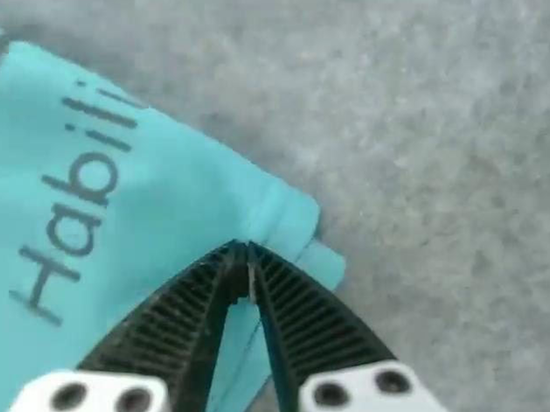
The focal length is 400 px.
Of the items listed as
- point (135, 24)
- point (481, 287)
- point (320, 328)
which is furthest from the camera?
point (481, 287)

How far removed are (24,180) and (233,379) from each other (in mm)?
95

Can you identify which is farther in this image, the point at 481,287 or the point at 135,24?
the point at 481,287

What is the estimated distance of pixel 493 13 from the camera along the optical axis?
0.113 metres

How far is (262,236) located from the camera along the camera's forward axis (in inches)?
4.97

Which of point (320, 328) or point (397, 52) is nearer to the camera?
point (320, 328)

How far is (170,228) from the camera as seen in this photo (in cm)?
12.7

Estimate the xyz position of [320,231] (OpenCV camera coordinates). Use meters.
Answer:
(0.015, 0.008, 0.129)

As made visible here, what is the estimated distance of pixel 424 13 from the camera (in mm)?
113

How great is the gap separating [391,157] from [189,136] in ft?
0.204

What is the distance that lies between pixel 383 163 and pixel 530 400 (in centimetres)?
10.5

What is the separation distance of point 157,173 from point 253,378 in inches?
3.06

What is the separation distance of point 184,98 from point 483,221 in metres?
0.101

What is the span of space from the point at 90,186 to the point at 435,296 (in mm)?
118

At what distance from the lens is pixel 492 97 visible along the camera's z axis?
118 millimetres

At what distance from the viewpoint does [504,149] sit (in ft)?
0.401

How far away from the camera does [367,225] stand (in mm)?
129

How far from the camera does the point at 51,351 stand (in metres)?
0.135

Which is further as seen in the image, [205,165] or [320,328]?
[205,165]

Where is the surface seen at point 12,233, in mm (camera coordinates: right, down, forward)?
(-85, 9, 127)

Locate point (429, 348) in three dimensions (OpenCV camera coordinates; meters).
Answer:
(0.054, 0.050, 0.141)

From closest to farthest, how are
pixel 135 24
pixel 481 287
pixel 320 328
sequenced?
pixel 320 328 → pixel 135 24 → pixel 481 287

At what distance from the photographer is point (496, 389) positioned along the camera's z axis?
145 millimetres
